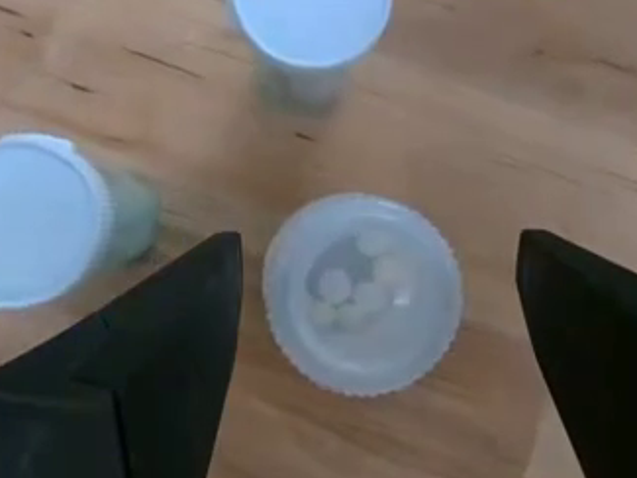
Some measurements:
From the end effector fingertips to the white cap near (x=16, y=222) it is 0.06 meters.
